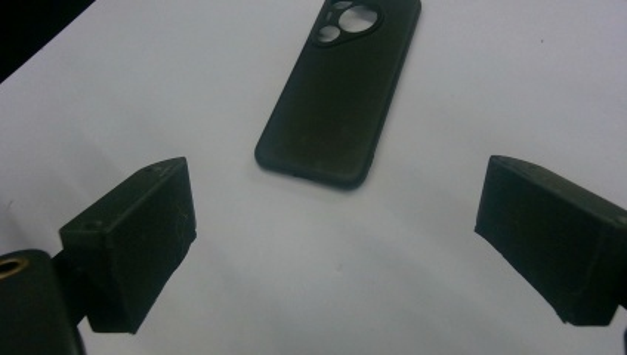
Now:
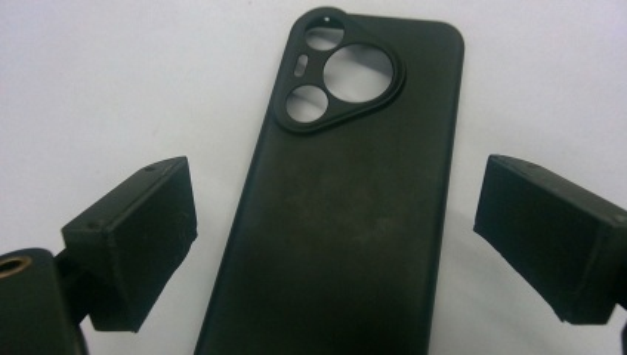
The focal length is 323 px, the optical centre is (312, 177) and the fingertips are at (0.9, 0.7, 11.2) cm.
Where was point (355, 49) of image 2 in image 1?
[359, 10]
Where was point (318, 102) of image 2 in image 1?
[334, 33]
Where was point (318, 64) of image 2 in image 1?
[337, 15]
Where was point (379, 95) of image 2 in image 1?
[369, 31]
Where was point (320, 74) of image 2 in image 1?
[337, 20]
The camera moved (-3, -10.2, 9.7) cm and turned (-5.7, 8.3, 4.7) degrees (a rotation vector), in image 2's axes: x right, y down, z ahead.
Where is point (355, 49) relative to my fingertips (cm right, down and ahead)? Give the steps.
In image 1: (359, 10)
Lens distortion: small
Without the rotation = (359, 10) rotated by (5.7, -8.3, -4.7) degrees = (297, -33)
Shift in y = -33 − 49 = -82 px
Pixels from centre = -33 − 177 = -210 px
Depth = (focal length × move down − pixels from centre × move ahead) / shift = (323 × (-10.2) − (-210) × 9.7) / (-82) = (-3294.6 − (-2037)) / (-82) = -1257.6 / (-82) = 15.3 cm
Right of the camera = (x − centre x) × depth / focal length = (355 − 312) × 15.3 / 323 = 2.0 cm
Down from the camera = (y − centre y) × depth / focal length = (49 − 177) × 15.3 / 323 = -6.1 cm
From the fingertips = (right, down, depth) − fingertips = (2.0, -6.1, 15.3) − (0.9, 0.7, 11.2) = (1.1, -6.8, 4.1) cm
Would the fingertips close on that exact spot? no
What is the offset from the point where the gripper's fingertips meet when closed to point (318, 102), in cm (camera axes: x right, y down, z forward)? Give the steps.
In image 1: (334, 33)
Lens distortion: small
Without the rotation = (334, 33) rotated by (5.7, -8.3, -4.7) degrees = (273, -7)
Shift in y = -7 − 102 = -109 px
Pixels from centre = -7 − 177 = -184 px
Depth = (focal length × move down − pixels from centre × move ahead) / shift = (323 × (-10.2) − (-184) × 9.7) / (-109) = (-3294.6 − (-1784.8)) / (-109) = -1509.8 / (-109) = 13.9 cm
Right of the camera = (x − centre x) × depth / focal length = (318 − 312) × 13.9 / 323 = 0.3 cm
Down from the camera = (y − centre y) × depth / focal length = (102 − 177) × 13.9 / 323 = -3.2 cm
From the fingertips = (right, down, depth) − fingertips = (0.3, -3.2, 13.9) − (0.9, 0.7, 11.2) = (-0.6, -3.9, 2.7) cm
Would the fingertips close on that exact spot? no
